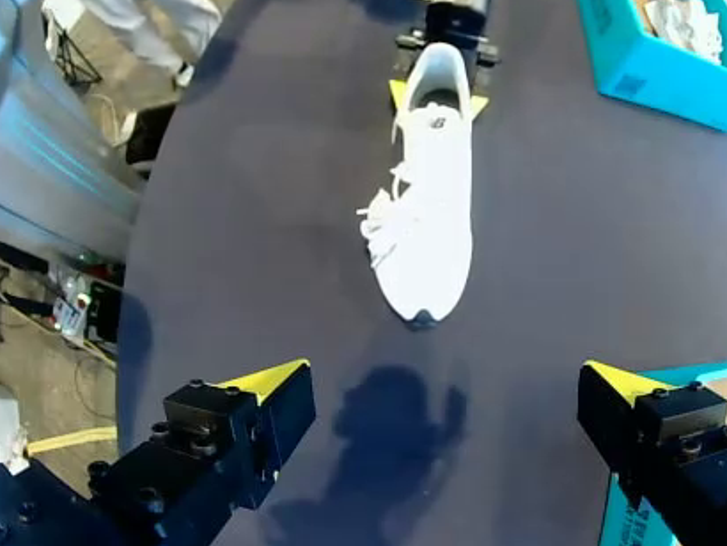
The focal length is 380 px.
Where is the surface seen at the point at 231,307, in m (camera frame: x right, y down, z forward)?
(-0.158, 0.043, 0.424)

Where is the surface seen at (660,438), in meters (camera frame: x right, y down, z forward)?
(0.062, 0.040, 0.058)

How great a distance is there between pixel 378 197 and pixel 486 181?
14.3cm

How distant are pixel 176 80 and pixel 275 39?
132.1cm

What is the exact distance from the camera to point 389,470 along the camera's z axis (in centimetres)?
37.2

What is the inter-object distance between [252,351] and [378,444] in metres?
0.171

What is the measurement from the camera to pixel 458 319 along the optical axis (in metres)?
0.395

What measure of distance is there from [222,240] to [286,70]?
26.1cm

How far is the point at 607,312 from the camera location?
0.374 meters

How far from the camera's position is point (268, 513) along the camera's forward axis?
374mm

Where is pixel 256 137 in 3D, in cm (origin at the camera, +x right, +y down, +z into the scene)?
(-15.0, -17.4, 46.5)

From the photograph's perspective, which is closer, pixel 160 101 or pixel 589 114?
pixel 589 114

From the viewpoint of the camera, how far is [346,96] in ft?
1.518

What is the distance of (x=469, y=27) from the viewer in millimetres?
347

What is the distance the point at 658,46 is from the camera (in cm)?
29.6

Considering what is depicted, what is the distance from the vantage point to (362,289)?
0.412m

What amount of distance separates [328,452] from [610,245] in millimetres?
418

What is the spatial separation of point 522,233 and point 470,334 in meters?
0.133

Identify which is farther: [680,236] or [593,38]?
[593,38]

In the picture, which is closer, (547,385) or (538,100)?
(547,385)

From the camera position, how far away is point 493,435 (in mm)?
366
